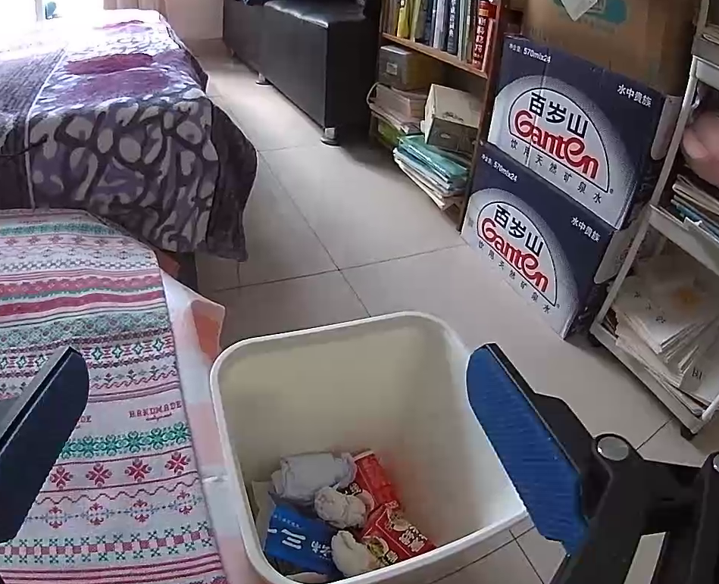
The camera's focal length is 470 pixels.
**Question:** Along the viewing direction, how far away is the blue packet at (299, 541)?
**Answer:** Roughly 0.428 metres from the viewpoint.

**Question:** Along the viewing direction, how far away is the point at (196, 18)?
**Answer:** Roughly 2.125 metres from the viewpoint.

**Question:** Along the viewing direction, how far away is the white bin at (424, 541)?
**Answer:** Roughly 0.458 metres from the viewpoint.

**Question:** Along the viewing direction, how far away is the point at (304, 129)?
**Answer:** Roughly 1.464 metres from the viewpoint.

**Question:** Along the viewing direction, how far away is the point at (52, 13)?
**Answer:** Roughly 1.809 metres from the viewpoint.

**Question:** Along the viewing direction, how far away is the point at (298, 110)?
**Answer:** Roughly 1.601 metres from the viewpoint.

